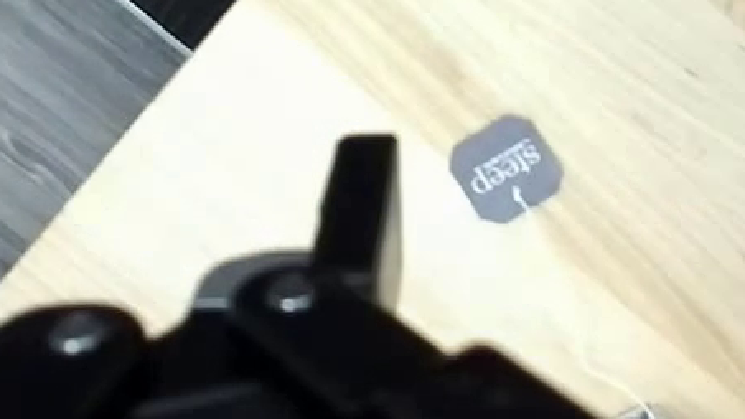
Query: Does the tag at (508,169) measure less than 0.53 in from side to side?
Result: Nope.
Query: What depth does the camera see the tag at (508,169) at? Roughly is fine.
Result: 35 cm.
